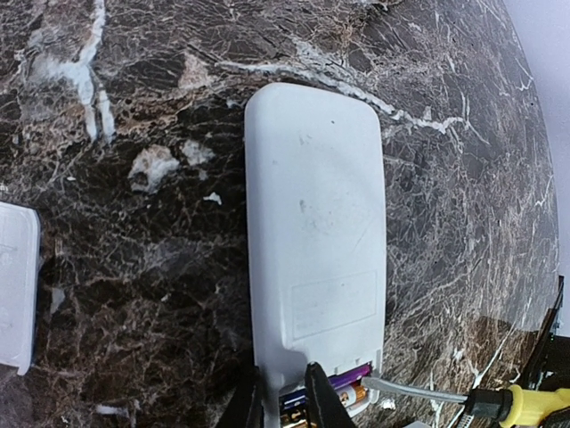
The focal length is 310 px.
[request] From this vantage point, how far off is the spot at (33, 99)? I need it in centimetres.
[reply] The depth of the spot at (33, 99) is 6.9 centimetres.
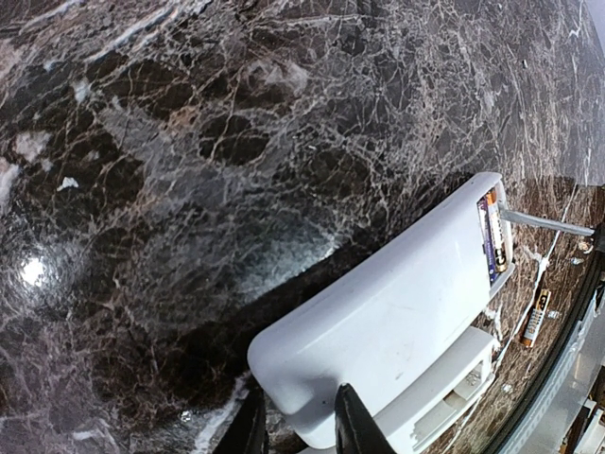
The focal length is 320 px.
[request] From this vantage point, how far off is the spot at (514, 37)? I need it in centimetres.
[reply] The depth of the spot at (514, 37) is 14.8 centimetres.
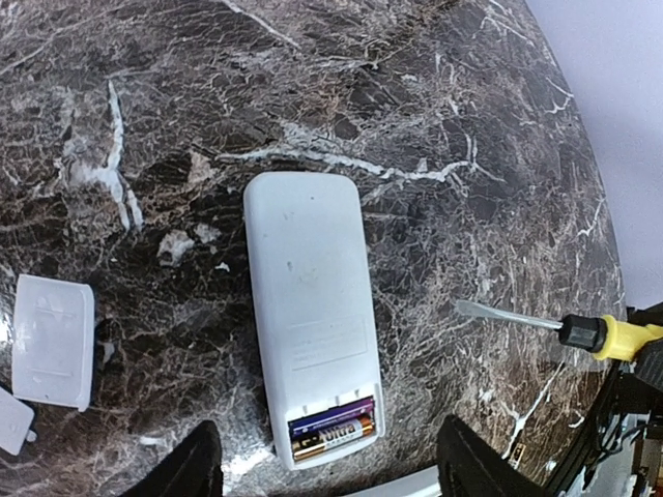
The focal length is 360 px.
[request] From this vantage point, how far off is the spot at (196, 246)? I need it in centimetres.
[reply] The depth of the spot at (196, 246) is 14.3 centimetres.
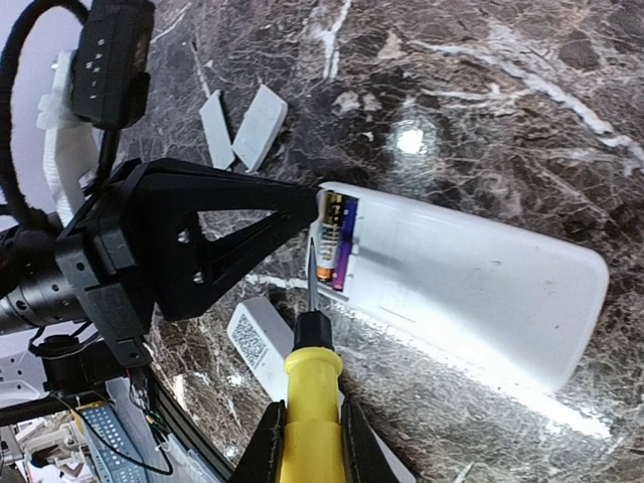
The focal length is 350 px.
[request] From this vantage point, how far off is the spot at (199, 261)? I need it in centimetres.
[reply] The depth of the spot at (199, 261) is 14.8 centimetres.
